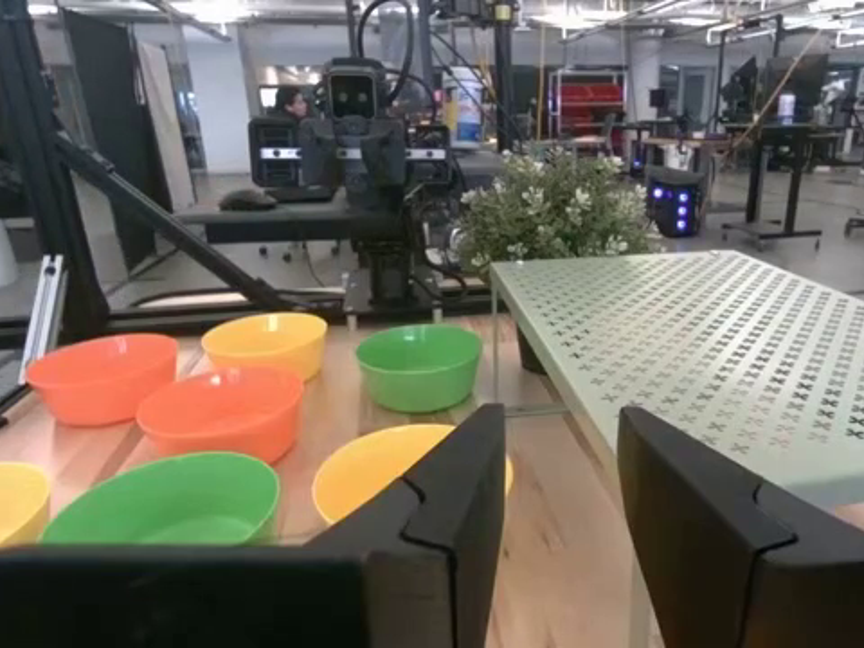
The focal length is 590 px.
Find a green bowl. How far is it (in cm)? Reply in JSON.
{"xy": [198, 497], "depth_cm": 37.5}
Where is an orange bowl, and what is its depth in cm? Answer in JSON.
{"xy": [105, 360], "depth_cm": 56.8}
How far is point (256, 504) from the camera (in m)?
0.366
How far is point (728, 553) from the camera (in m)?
0.064
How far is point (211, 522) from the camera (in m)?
0.374
